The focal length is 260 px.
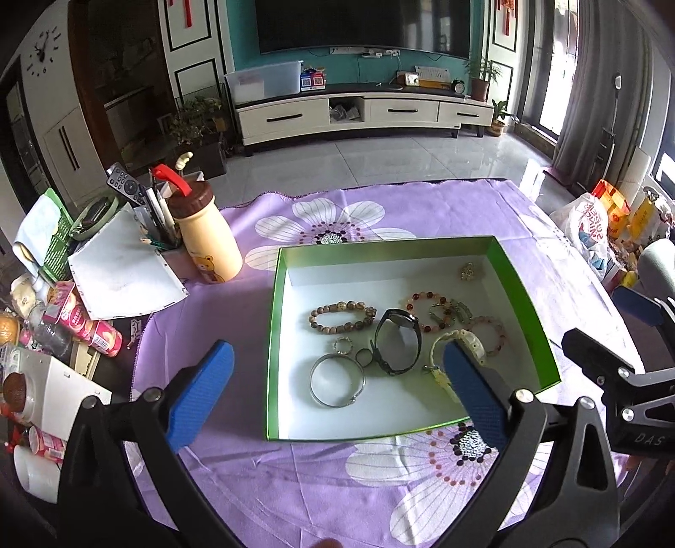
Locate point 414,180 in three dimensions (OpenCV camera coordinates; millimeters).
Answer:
(434, -488, 1364)

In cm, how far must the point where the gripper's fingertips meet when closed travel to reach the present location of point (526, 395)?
9.4

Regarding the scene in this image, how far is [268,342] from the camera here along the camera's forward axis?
0.213m

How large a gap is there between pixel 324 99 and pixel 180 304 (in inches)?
63.04

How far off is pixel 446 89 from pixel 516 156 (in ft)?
2.730

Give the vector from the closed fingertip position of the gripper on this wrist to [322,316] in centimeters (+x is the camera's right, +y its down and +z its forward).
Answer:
(-1.8, 2.5, 17.9)

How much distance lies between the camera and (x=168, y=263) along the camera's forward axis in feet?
1.049

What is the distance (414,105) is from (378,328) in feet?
6.063

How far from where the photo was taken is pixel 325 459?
202mm

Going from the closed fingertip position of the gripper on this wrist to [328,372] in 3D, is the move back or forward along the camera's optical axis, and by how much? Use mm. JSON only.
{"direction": "forward", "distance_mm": 134}

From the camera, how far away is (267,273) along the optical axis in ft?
1.189

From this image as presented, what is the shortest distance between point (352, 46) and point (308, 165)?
1.023 metres

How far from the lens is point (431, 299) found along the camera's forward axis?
0.319m

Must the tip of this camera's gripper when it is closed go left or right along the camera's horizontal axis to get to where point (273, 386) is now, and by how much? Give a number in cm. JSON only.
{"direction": "left", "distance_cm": 5.4}

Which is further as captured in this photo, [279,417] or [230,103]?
[230,103]

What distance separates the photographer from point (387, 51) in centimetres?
143.3

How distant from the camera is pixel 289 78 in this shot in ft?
4.260

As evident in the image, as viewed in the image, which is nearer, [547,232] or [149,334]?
[149,334]

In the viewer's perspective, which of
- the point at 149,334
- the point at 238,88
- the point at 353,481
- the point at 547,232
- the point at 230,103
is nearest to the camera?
the point at 353,481

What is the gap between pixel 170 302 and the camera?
28.6cm

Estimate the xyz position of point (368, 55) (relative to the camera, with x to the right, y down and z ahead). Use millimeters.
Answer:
(235, -1589, 1454)

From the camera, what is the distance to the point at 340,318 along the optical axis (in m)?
0.307

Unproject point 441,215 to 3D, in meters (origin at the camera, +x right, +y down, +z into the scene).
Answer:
(0.190, -0.094, 0.439)

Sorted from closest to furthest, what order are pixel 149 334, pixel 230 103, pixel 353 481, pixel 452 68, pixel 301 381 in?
1. pixel 353 481
2. pixel 301 381
3. pixel 149 334
4. pixel 230 103
5. pixel 452 68

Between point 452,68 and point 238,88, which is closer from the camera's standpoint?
point 238,88

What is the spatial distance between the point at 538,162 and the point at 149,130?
4392 millimetres

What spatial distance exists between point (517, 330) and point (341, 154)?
5.162ft
